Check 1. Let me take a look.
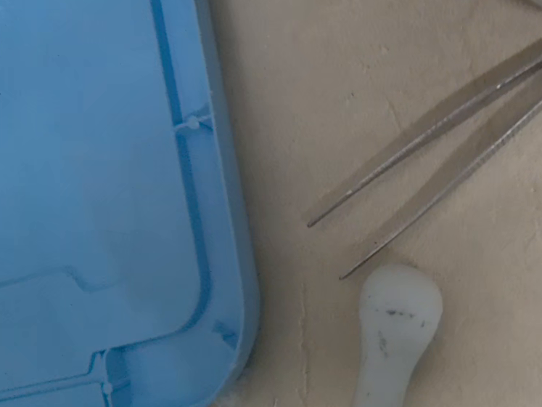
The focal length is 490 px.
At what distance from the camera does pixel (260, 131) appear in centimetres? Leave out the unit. 18.0
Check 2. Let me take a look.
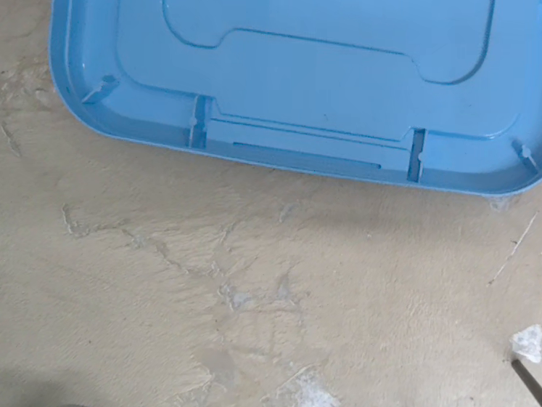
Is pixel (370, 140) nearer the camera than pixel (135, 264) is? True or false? True.
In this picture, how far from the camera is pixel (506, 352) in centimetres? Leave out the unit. 21.3
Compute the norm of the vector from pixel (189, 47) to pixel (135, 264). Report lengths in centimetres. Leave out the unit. 10.3
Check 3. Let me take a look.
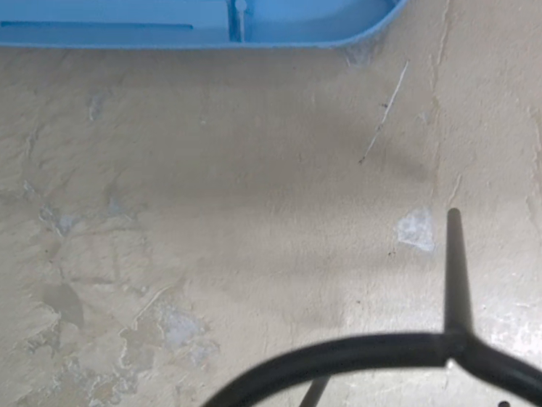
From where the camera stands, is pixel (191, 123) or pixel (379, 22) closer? pixel (379, 22)
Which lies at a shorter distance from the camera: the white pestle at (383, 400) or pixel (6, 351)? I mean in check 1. white pestle at (383, 400)
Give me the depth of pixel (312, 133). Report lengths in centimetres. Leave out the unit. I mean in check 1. 17.1
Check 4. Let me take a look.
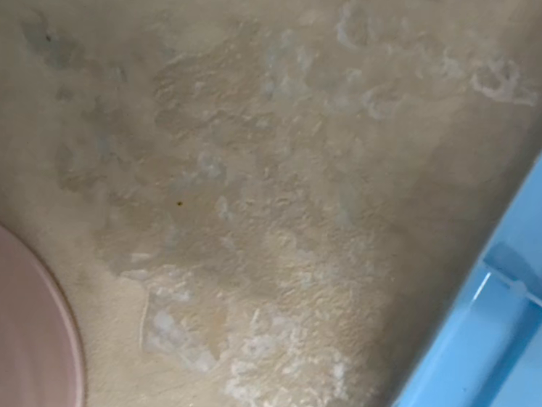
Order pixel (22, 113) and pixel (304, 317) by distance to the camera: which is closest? pixel (304, 317)
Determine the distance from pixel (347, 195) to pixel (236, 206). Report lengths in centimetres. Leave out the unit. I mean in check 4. 3.0
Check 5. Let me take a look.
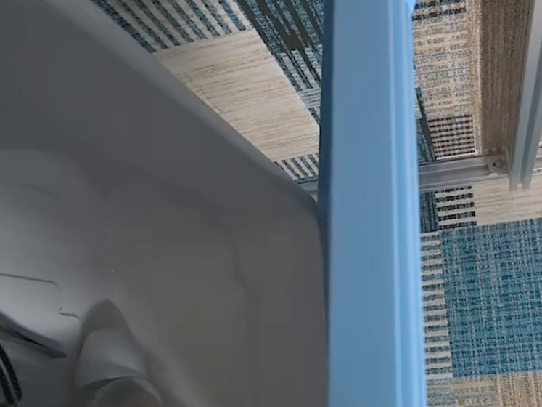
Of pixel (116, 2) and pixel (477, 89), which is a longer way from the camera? pixel (477, 89)
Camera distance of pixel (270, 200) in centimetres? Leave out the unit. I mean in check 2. 25.2
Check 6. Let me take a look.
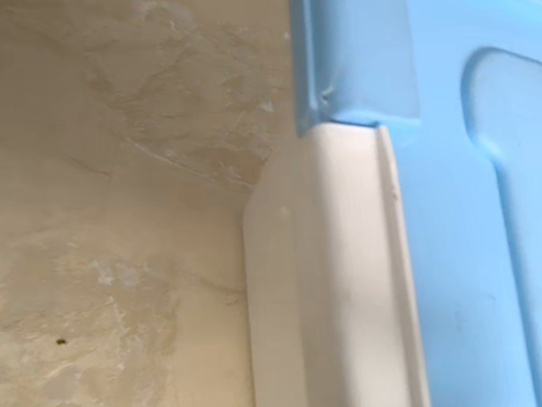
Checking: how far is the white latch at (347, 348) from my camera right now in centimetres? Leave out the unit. 10.0
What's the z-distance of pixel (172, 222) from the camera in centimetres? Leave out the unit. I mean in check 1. 18.9
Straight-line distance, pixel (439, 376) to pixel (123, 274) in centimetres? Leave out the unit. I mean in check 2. 16.5
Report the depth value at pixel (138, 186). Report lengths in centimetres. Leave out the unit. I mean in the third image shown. 22.2
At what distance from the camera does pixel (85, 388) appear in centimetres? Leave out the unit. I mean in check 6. 24.9
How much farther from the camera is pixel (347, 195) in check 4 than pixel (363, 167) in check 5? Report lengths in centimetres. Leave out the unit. 5.9
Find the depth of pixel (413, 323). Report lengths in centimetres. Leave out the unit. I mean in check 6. 10.3
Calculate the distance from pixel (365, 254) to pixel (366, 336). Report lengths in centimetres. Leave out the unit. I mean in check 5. 1.1
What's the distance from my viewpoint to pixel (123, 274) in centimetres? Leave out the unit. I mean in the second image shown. 27.2
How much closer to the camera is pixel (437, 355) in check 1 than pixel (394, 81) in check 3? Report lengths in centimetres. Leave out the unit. 4.0
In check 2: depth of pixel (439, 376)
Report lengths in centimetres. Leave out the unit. 22.2
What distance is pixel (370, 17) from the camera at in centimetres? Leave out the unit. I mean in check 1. 16.3
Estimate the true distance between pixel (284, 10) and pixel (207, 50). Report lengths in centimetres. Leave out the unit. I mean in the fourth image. 2.3
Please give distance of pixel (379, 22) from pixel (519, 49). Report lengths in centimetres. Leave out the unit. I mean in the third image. 5.5
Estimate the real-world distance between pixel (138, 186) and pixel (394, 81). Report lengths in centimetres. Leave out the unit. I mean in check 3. 11.1
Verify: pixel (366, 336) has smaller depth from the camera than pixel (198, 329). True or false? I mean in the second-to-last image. True.
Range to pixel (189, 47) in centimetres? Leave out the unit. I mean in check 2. 26.1
